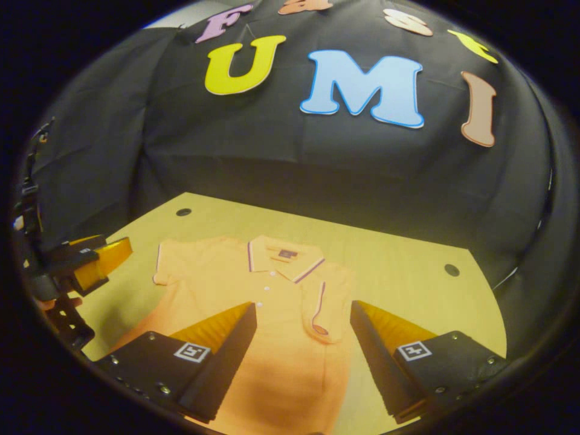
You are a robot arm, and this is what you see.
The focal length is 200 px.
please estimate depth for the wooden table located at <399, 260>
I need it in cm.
42.5 cm
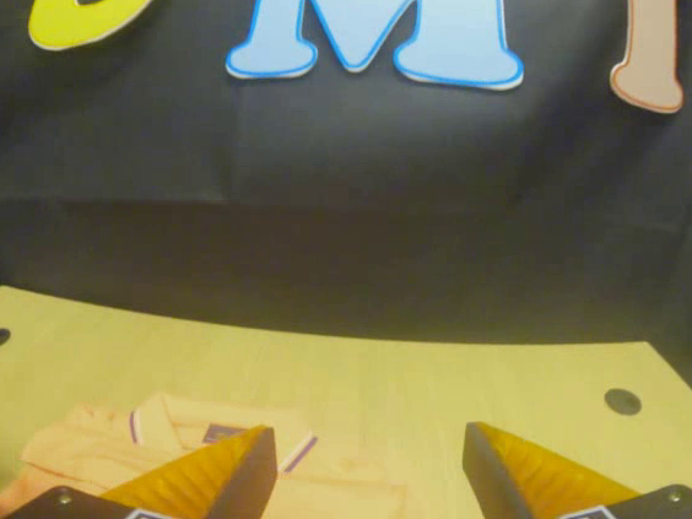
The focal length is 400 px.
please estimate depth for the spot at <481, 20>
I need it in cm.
35.4 cm
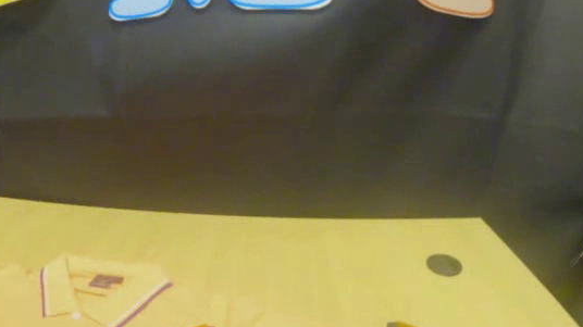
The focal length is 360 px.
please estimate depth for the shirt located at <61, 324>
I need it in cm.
28.2 cm
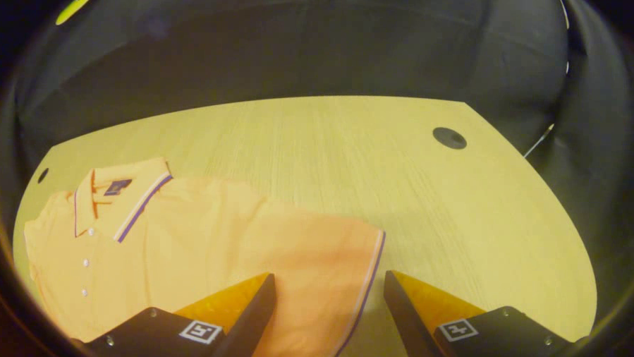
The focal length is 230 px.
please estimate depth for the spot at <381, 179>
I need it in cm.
21.6 cm
